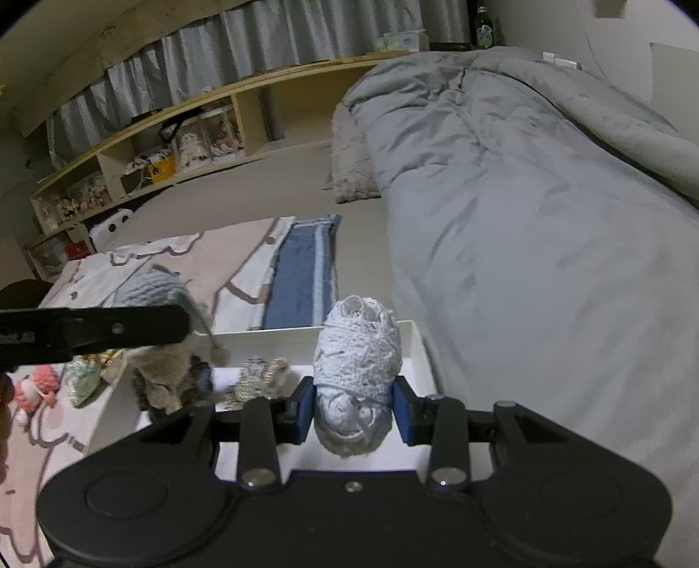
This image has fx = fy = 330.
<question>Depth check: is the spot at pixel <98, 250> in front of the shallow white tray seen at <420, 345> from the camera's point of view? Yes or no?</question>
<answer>No</answer>
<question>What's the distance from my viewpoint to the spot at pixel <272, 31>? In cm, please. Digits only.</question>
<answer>94.0</answer>
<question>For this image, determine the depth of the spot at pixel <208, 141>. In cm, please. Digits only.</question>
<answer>107.2</answer>
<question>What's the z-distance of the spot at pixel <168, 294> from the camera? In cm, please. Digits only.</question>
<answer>12.8</answer>
